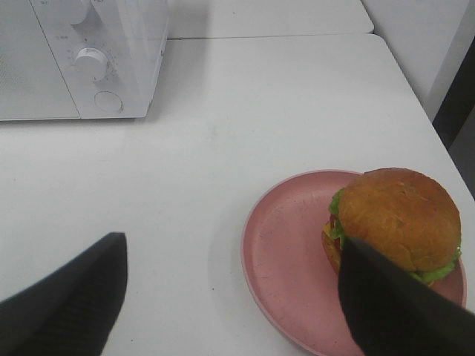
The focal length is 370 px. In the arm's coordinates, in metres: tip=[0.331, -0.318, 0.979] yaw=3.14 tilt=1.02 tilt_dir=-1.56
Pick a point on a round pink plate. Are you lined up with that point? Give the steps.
Round pink plate: at (282, 260)
Spot straight below the gripper: below the image
Offset right in the image ≈ 0.046 m
Offset up in the image ≈ 0.104 m
Image right, in the arm's axes = (cos(yaw), sin(yaw)) = (cos(3.14), sin(3.14)) = (-1.000, 0.002)
Image up, in the arm's axes = (-sin(yaw), cos(yaw)) = (-0.002, -1.000)
Move = offset right * image right + offset up * image up = 0.046 * (-1.000, 0.002) + 0.104 * (-0.002, -1.000) = (-0.046, -0.104) m
Target = tip + move = (0.331, -0.318) + (-0.046, -0.104) = (0.285, -0.422) m
Distance to move = sqrt((-0.046)^2 + (-0.104)^2) = 0.114 m
Lined up (within 0.02 m)? 0.114 >= 0.02, so no
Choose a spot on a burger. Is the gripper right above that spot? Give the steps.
Burger: at (398, 215)
Spot straight below the gripper: below the image
Offset right in the image ≈ 0.130 m
Offset up in the image ≈ 0.101 m
Image right, in the arm's axes = (cos(yaw), sin(yaw)) = (cos(3.14), sin(3.14)) = (-1.000, 0.002)
Image up, in the arm's axes = (-sin(yaw), cos(yaw)) = (-0.002, -1.000)
Move = offset right * image right + offset up * image up = 0.130 * (-1.000, 0.002) + 0.101 * (-0.002, -1.000) = (-0.130, -0.101) m
Target = tip + move = (0.331, -0.318) + (-0.130, -0.101) = (0.201, -0.419) m
Distance to move = sqrt((-0.130)^2 + (-0.101)^2) = 0.165 m
Lined up (within 0.02 m)? 0.165 >= 0.02, so no
